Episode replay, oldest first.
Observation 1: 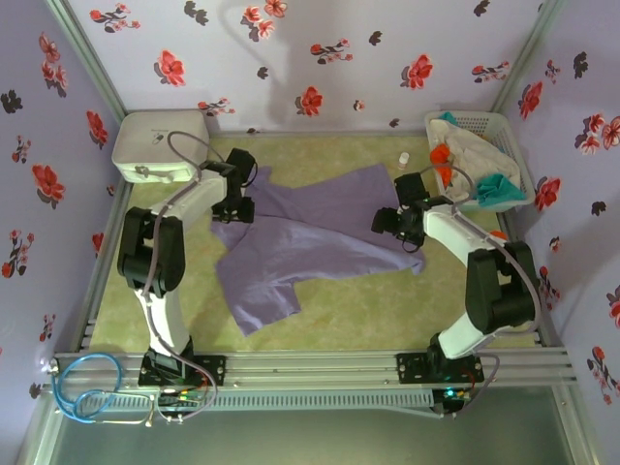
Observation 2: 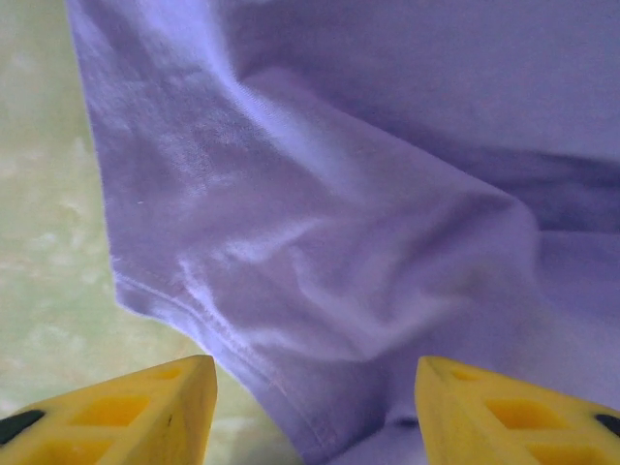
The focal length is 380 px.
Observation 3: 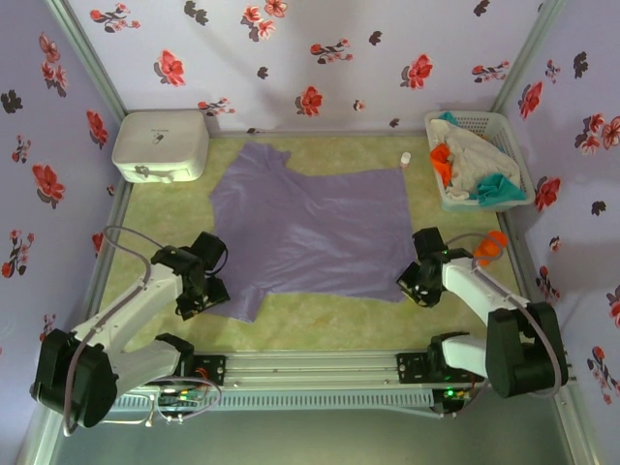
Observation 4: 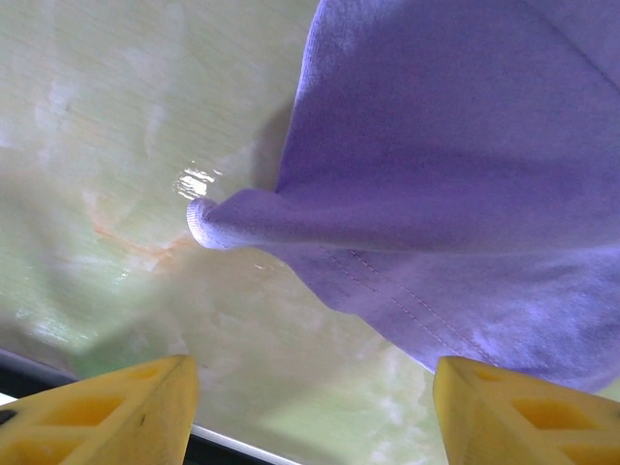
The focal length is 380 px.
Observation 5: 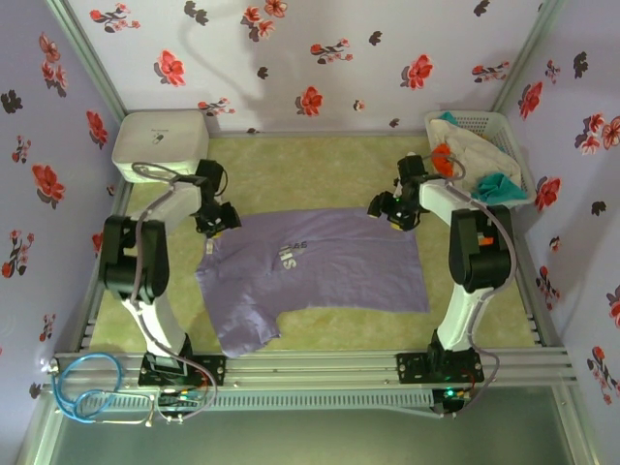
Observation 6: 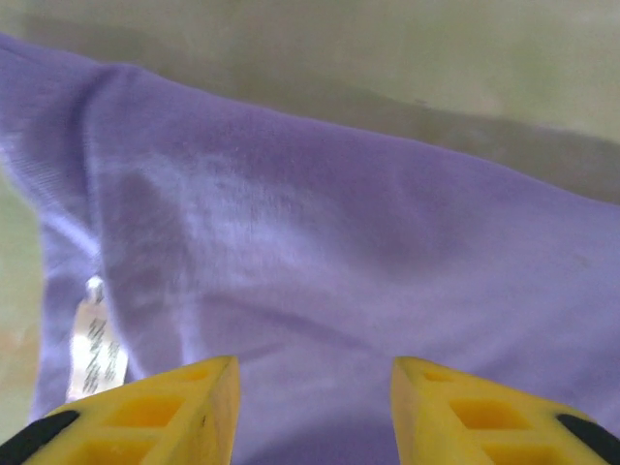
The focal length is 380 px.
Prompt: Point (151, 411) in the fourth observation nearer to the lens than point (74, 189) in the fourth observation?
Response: yes

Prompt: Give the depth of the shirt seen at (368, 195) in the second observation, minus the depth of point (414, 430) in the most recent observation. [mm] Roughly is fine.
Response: 59

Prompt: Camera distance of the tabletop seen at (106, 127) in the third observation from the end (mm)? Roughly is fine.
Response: 120

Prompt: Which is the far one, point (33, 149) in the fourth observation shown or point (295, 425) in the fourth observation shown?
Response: point (295, 425) in the fourth observation shown

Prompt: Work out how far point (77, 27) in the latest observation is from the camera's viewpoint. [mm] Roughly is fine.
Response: 91

